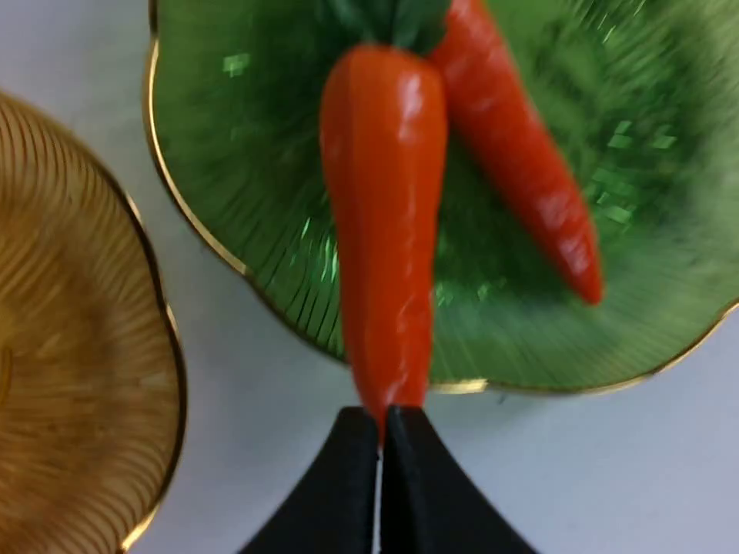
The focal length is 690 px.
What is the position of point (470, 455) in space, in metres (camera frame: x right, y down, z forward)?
(0.042, 0.074, 0.287)

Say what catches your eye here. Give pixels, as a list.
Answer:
- carrots [382, 216]

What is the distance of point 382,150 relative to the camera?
0.202 meters

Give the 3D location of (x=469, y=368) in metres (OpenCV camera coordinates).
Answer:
(0.037, 0.034, 0.256)

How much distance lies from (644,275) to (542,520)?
11.0 centimetres

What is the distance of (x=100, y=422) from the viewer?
258mm

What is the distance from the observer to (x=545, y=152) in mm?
258

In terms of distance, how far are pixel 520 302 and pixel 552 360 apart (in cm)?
2.7

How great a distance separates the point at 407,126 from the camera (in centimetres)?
20.7

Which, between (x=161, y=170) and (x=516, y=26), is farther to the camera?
(x=516, y=26)

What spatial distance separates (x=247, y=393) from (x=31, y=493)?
0.086 m

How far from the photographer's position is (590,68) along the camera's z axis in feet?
0.962

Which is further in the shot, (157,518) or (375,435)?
(157,518)

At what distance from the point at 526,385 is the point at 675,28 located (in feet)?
0.540

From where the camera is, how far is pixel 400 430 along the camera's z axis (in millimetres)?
103

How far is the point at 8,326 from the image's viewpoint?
26.2 cm

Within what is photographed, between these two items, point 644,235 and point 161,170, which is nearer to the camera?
point 161,170

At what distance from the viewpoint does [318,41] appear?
0.864ft
